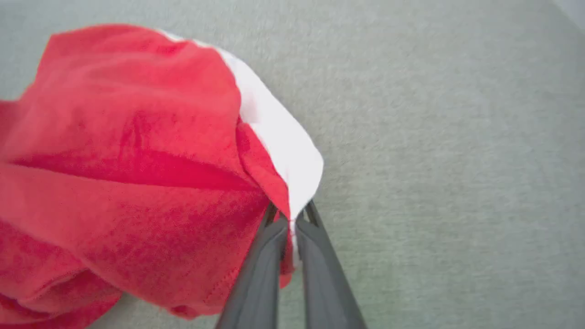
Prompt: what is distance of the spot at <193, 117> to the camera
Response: 127 mm, roughly.

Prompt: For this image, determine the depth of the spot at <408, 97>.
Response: 159 mm, roughly.

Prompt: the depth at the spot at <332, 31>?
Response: It's 189 mm away.

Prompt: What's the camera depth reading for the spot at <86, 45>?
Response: The camera is 159 mm from the spot at <86, 45>.

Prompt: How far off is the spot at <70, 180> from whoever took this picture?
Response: Depth: 112 mm.

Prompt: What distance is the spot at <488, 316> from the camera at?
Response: I'd estimate 111 mm.

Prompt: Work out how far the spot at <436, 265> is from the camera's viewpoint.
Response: It's 119 mm away.

